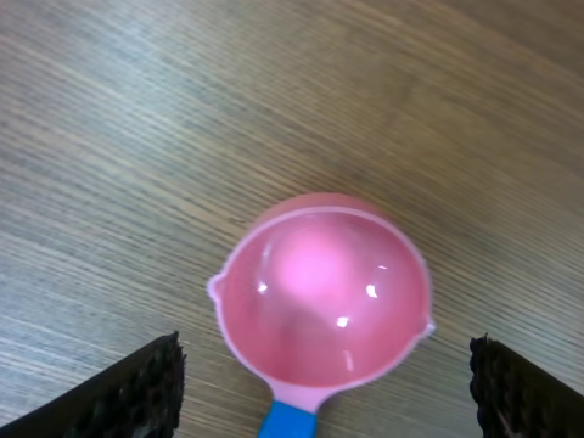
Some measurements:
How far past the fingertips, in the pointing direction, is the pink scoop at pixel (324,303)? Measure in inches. Something like 2.6 in.
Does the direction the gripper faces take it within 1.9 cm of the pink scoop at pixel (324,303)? Nope.
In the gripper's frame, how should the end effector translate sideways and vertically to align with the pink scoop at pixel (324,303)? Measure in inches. The gripper should go 0.2 in left and 1.4 in down.
